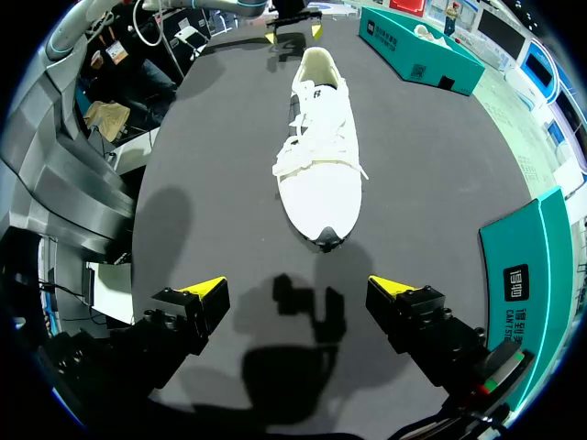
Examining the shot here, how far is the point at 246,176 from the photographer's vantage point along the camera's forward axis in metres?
0.284

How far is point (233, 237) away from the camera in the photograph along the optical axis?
0.252m

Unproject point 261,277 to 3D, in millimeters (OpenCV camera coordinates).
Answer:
(-45, 84, 232)

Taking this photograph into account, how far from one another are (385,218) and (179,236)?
0.304 metres

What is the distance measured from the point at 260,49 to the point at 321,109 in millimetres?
479

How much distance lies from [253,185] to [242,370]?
267 mm

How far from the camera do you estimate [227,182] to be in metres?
0.282

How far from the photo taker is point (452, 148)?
28.6 cm

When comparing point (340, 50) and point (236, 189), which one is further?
point (340, 50)

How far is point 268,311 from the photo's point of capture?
0.711 ft

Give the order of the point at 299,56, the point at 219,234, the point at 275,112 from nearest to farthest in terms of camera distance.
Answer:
the point at 219,234 → the point at 275,112 → the point at 299,56

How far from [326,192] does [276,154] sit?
136 millimetres

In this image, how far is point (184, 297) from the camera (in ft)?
0.233

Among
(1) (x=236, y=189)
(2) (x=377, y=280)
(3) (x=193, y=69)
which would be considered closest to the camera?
(2) (x=377, y=280)

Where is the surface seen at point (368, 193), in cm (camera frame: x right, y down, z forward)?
(10.0, -2.4, 26.3)

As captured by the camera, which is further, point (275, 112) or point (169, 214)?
point (275, 112)

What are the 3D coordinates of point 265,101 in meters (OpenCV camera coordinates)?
(-0.064, -0.221, 0.344)

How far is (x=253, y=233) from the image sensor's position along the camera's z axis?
25.3cm

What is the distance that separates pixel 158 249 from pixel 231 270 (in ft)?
0.459

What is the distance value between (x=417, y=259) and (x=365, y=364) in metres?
0.159

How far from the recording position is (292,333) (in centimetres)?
20.5

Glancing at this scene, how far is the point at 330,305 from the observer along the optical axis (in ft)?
0.706
